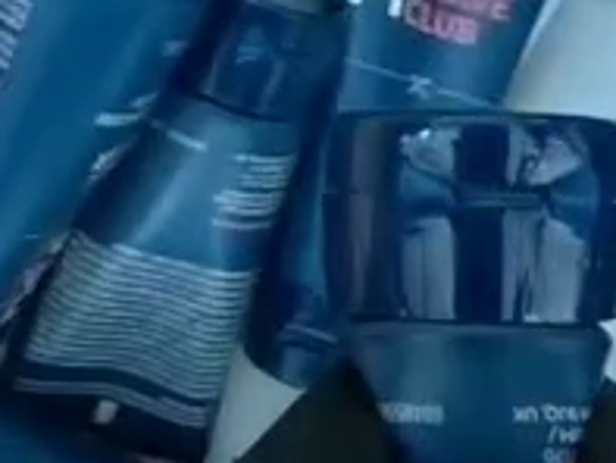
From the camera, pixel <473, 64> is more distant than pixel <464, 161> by 0.101 meters.
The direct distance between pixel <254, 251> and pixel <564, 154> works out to 0.102 meters.
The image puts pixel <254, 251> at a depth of 0.174 meters.
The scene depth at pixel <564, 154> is 0.077 meters.
